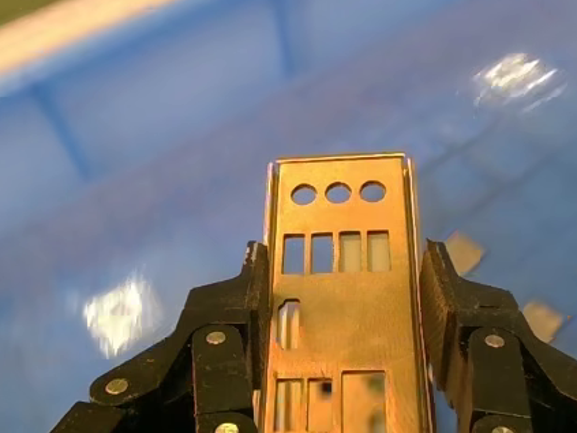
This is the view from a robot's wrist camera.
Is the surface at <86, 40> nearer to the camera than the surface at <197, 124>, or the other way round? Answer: surface at <86, 40>
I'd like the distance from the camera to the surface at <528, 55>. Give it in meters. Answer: 0.341
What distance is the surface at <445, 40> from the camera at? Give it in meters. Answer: 0.365
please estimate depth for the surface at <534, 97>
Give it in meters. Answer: 0.318
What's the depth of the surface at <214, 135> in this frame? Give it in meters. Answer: 0.348
